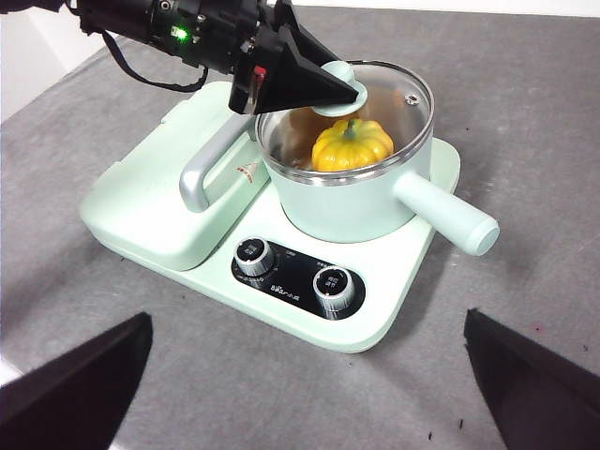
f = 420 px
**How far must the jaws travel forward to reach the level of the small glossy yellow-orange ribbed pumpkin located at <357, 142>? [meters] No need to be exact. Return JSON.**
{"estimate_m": 0.29}

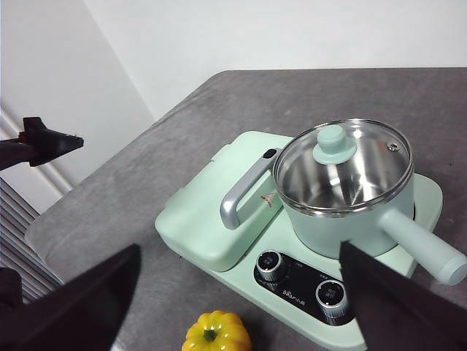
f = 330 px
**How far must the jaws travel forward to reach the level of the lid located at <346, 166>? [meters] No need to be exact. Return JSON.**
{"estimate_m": 0.24}

